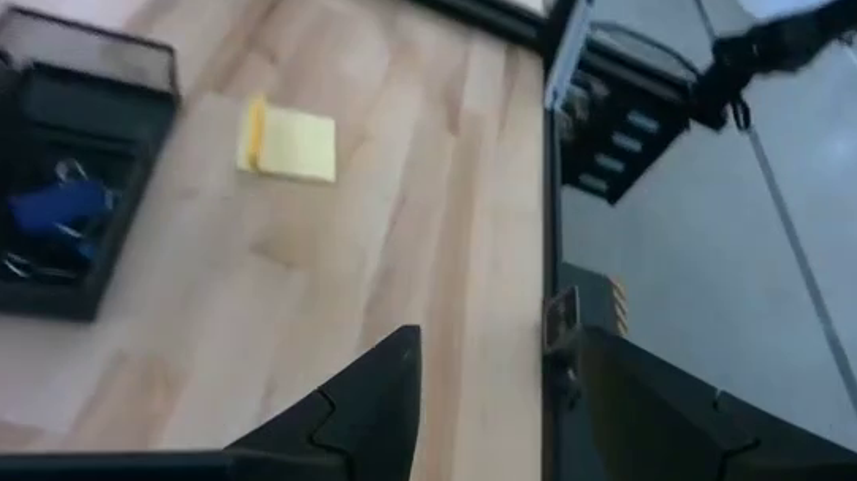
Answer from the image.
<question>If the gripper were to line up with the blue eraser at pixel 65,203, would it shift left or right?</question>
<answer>left</answer>
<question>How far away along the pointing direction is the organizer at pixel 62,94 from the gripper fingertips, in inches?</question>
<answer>about 11.6 inches</answer>
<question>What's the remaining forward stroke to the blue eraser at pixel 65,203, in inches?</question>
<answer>about 7.8 inches</answer>
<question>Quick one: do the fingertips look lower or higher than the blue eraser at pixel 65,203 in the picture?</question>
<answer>lower</answer>
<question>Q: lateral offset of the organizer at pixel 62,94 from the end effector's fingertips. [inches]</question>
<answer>11.9 inches left</answer>
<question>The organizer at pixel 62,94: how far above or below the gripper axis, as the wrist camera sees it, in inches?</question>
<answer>1.6 inches up</answer>
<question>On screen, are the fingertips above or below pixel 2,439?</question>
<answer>above</answer>
